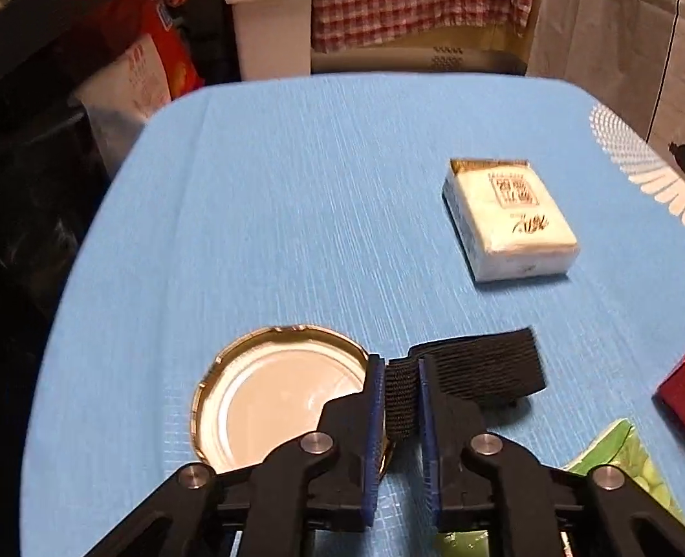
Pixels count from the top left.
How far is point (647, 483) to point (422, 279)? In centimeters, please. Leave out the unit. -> 14.5
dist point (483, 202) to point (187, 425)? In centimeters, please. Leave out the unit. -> 17.2
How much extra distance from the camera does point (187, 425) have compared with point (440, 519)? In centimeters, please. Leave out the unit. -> 8.3
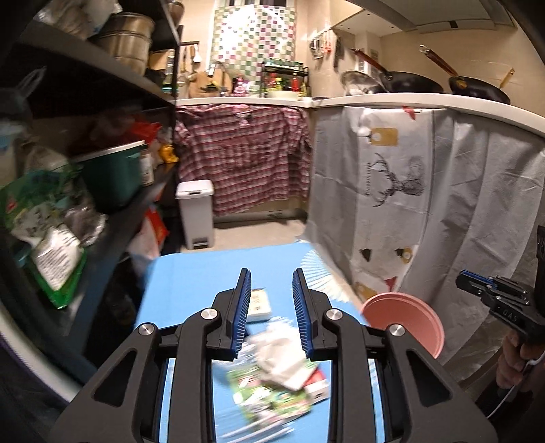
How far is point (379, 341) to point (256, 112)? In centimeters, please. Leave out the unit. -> 125.8
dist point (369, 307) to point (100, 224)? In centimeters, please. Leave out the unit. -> 69.0
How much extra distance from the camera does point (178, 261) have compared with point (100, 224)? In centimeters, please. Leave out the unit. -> 17.9
